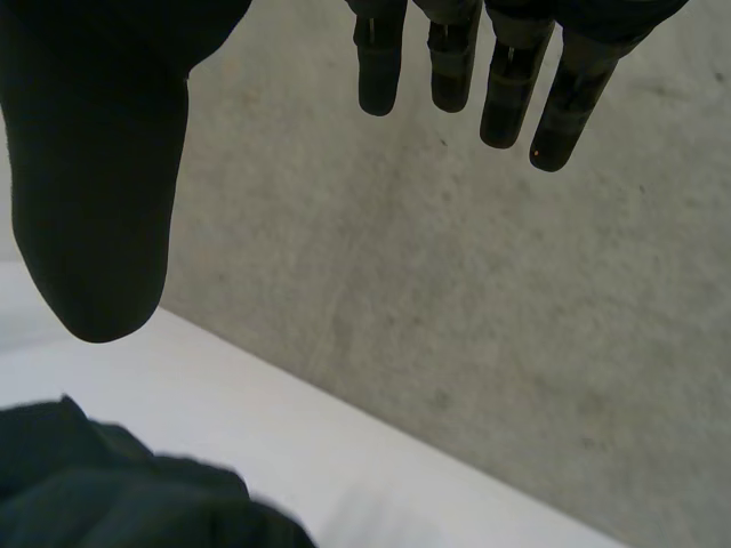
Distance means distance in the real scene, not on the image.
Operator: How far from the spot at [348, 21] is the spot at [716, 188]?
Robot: Roughly 54.9 centimetres.
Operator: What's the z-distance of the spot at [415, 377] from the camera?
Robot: Roughly 67.7 centimetres from the viewpoint.
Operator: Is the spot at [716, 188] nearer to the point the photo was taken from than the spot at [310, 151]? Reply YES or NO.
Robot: YES.
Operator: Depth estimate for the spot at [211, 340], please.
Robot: It's roughly 75.3 centimetres from the lens.
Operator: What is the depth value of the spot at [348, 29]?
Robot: Looks like 68.1 centimetres.
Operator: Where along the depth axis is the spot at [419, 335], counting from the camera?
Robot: I'd say 67.2 centimetres.
